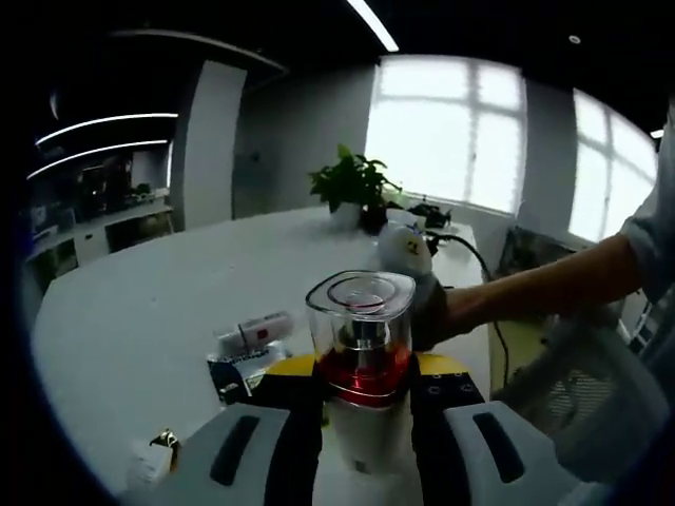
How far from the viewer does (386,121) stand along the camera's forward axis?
2.110 metres

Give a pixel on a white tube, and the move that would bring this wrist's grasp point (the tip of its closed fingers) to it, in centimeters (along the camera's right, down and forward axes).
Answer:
[253, 332], offset (-14.6, 5.1, 15.0)

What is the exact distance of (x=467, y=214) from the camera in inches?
79.62

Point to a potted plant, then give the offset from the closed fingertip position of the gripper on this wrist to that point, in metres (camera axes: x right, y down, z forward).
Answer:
(353,185), offset (-0.025, -0.377, 0.814)

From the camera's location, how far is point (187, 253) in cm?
55.7

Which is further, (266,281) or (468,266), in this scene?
(468,266)

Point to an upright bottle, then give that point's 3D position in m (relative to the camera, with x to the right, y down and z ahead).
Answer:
[362,348], at (0.001, 0.032, 0.078)

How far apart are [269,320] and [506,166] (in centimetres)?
241.7

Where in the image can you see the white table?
(137,316)

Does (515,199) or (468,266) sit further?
(515,199)

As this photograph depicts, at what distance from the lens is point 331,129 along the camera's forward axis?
231.5cm

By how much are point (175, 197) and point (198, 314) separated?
2.627 metres

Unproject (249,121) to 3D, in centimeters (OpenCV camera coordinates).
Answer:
(-172.8, -215.4, 267.9)

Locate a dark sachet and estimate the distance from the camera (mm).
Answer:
(233, 371), 219 mm

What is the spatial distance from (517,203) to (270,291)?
2315 millimetres

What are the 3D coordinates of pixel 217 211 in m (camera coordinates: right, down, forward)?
(-1.793, -0.611, 2.354)

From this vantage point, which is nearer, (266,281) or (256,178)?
(266,281)

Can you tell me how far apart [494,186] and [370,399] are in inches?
94.35

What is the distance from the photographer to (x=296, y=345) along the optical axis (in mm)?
299

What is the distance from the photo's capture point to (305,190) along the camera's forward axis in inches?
104.23

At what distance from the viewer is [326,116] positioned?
2.292 metres

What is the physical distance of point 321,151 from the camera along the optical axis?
2.434 meters
